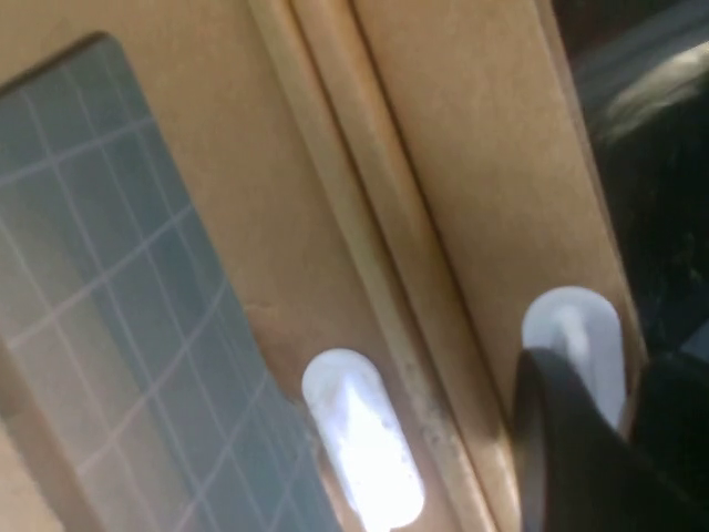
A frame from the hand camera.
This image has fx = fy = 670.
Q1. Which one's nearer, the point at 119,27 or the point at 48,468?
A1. I'd say the point at 119,27.

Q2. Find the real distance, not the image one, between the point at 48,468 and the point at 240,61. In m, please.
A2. I get 0.114 meters.

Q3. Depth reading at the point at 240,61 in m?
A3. The point at 240,61 sits about 0.113 meters away.

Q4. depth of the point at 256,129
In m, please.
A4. Its depth is about 0.116 meters.

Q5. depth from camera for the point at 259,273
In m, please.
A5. That's 0.126 meters.

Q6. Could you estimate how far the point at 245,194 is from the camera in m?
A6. I'd say 0.121 meters.

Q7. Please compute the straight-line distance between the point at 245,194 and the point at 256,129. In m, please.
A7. Straight line: 0.012 meters.

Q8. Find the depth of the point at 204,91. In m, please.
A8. The point at 204,91 sits about 0.117 meters away.

